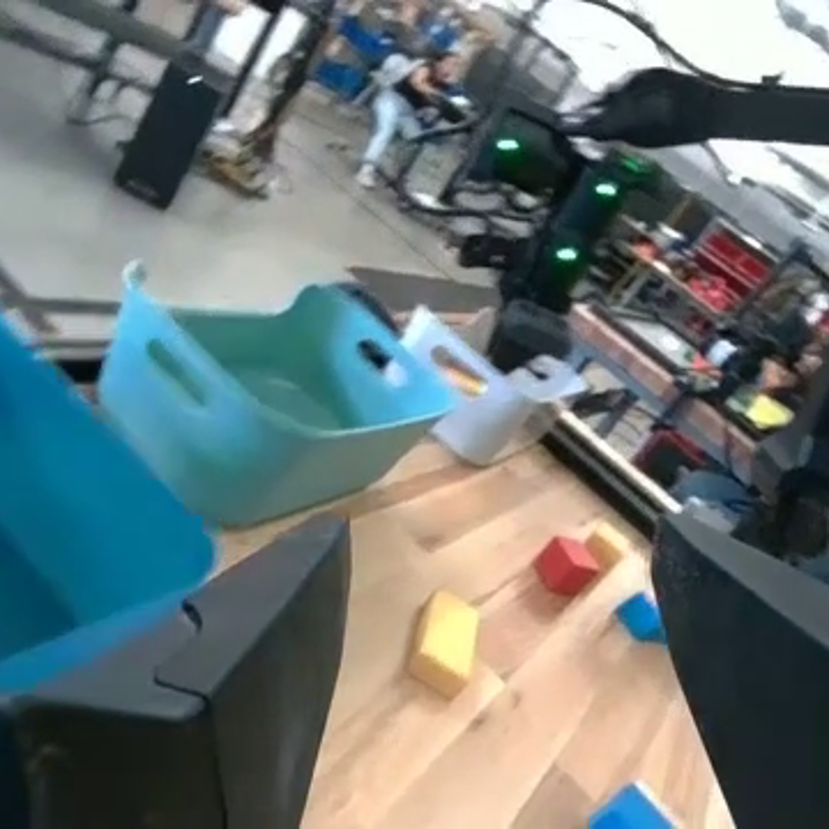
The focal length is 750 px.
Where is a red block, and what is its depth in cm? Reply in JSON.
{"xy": [567, 567], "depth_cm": 53.4}
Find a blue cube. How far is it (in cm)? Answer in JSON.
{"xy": [639, 613], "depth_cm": 56.2}
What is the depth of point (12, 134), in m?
2.936
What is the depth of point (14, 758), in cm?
3.5
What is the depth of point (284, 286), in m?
3.214
